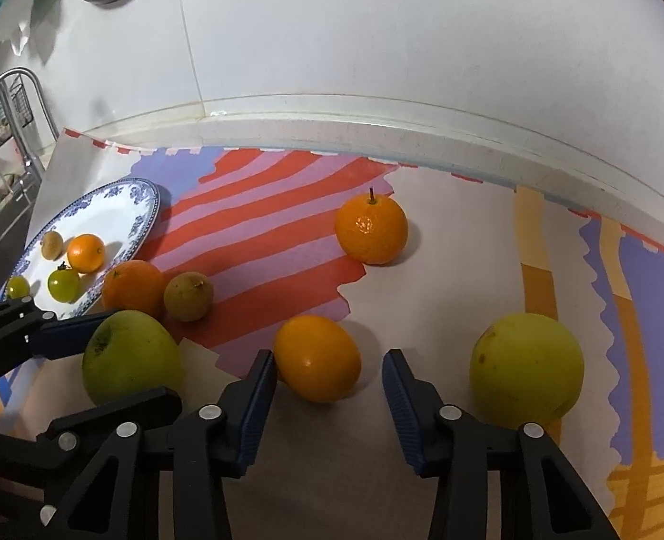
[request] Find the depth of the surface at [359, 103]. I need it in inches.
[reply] I'd say 8.4 inches.
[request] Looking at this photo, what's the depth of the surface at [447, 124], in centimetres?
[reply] Close to 19.5 centimetres.
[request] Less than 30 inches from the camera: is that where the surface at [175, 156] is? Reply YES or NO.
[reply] YES.
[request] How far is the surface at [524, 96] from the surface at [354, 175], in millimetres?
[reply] Best guess: 153 millimetres.
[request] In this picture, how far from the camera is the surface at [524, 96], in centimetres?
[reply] About 15.5 centimetres.
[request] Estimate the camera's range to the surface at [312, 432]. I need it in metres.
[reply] Its depth is about 0.108 metres.
